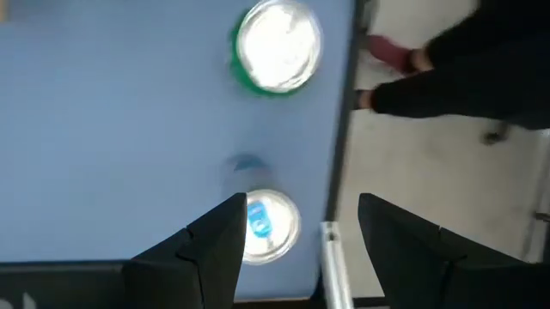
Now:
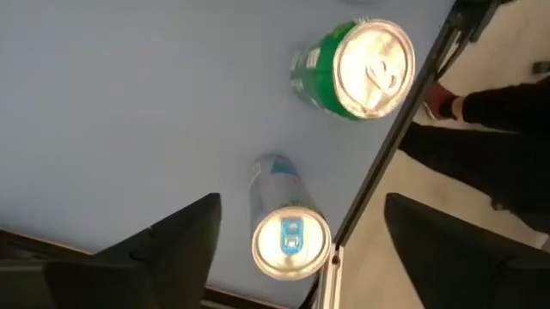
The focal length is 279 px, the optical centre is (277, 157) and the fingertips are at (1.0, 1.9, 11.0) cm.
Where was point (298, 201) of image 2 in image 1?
[257, 186]
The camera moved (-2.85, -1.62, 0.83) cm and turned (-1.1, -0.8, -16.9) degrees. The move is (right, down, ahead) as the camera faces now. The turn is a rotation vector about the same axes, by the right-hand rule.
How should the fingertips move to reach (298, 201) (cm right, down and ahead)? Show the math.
Same point in image 1: (257, 186)
Lens distortion: small
With the camera's turn undone = (257, 186) rotated by (1.1, 0.8, 16.9) degrees = (254, 174)
Disparity in x = 254 - 298 = -44 px
Pixels from centre = 254 - 277 = -23 px
Depth = (focal length * move right - pixels from centre * move ahead) / disparity = (279 * (-2.85) - (-23) * 0.83) / (-44) = (-795.15 - (-19.09)) / (-44) = -776.06 / (-44) = 17.6 cm
Right of the camera = (x - centre x) * depth / focal length = (298 - 277) * 17.6 / 279 = 1.3 cm
Down from the camera = (y - centre y) * depth / focal length = (201 - 157) * 17.6 / 279 = 2.8 cm
Offset = (right, down, depth) - fingertips = (1.3, 2.8, 17.6) - (1.0, 1.9, 11.0) = (0.3, 0.9, 6.6) cm
If I closed now, would that point be between the fingertips? no
